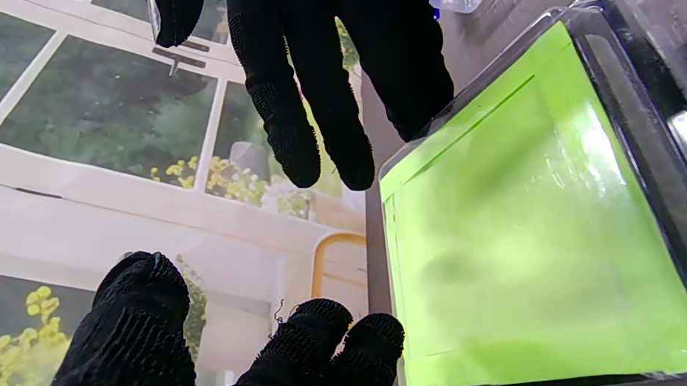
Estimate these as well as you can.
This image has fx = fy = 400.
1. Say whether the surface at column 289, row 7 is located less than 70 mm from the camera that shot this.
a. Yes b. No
b. No
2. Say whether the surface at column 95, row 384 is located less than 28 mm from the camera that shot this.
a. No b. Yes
a. No
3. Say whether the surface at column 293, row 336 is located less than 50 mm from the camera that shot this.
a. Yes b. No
b. No
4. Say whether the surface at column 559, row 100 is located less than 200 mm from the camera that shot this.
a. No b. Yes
b. Yes
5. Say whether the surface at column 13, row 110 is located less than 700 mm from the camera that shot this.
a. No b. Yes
b. Yes
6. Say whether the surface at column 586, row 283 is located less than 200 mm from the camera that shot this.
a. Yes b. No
a. Yes
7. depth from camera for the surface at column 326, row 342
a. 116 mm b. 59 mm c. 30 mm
a. 116 mm
